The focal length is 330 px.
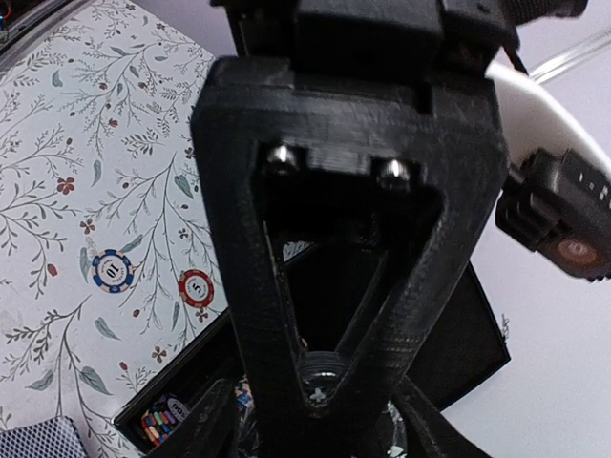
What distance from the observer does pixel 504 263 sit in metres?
0.479

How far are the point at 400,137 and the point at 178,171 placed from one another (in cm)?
34.3

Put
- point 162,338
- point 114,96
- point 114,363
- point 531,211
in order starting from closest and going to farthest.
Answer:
point 531,211 → point 114,363 → point 162,338 → point 114,96

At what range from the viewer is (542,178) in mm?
77

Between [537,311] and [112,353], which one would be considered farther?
[537,311]

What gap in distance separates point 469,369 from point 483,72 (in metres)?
0.431

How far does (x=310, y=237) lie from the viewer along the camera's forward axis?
7.6 centimetres

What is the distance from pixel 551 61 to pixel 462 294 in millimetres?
575

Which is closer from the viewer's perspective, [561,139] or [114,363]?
[561,139]

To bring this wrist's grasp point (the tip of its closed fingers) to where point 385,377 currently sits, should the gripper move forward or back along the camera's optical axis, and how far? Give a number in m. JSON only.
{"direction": "back", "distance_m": 0.032}

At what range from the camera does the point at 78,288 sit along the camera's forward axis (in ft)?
0.733

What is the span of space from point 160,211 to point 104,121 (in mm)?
123

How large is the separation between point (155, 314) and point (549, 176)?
29.9cm

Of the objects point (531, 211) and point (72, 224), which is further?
point (72, 224)

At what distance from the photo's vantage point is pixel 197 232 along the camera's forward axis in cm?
33.9

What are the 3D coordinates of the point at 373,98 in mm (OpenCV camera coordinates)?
(12, -23, 55)

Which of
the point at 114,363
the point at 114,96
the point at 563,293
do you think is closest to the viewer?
the point at 114,363

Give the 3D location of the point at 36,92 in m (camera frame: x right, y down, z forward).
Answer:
(-0.284, -0.142, 0.239)

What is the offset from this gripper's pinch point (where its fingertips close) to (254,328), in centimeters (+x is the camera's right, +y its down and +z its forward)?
(-1.2, -3.2, -3.2)

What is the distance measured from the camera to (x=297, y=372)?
6.4 centimetres

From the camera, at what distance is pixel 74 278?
8.81 inches

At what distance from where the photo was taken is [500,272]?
478 mm

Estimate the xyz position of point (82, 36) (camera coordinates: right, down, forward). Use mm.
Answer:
(-290, -246, 301)

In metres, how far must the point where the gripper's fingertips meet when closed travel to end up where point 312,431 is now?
0.029

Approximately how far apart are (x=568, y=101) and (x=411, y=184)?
702 millimetres

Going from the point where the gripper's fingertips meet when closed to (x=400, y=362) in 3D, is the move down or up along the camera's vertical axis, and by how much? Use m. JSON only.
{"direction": "up", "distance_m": 0.025}

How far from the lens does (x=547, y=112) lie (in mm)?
74
